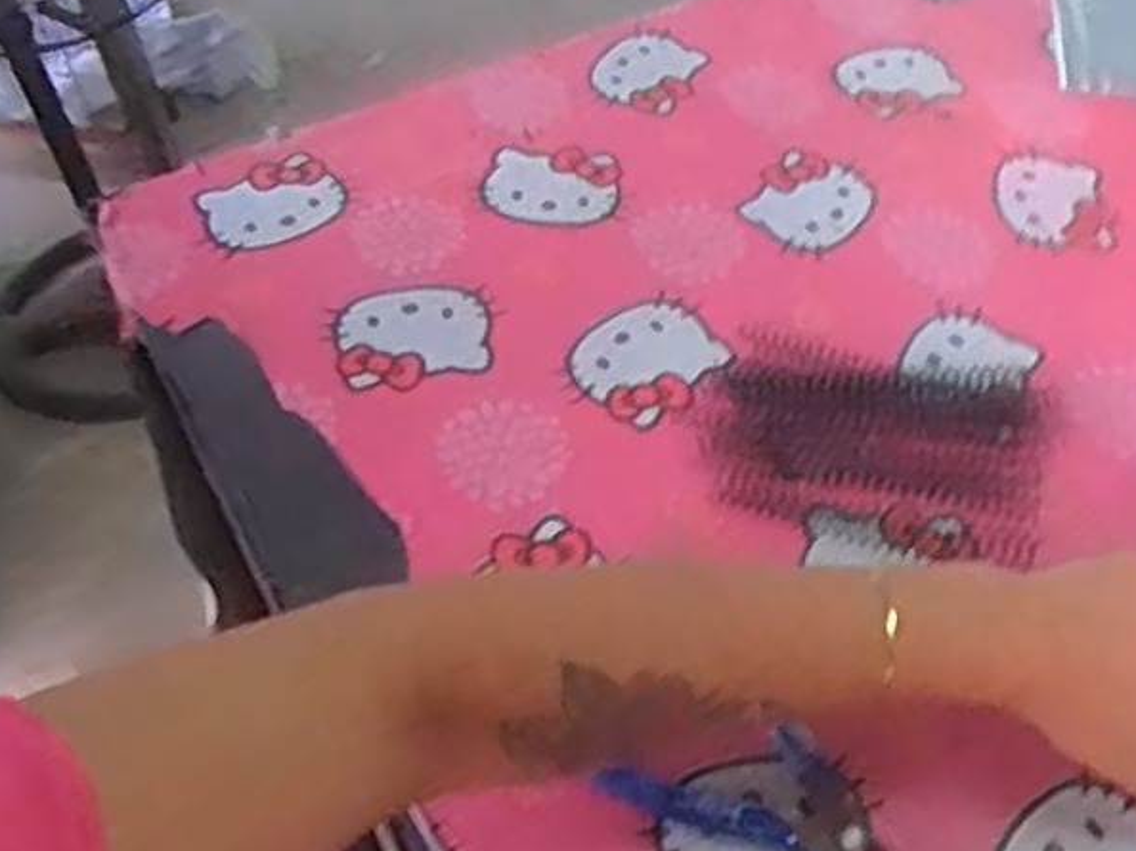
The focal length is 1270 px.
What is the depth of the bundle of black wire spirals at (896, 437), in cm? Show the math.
Edges: (701, 437), (1048, 437)
Physical size: about 16.8 cm
Size in pixels = 1048 - 701 = 347 px
Depth = focal length * physical size / size in pixels = 1270 * 16.8 / 347 = 61.5 cm
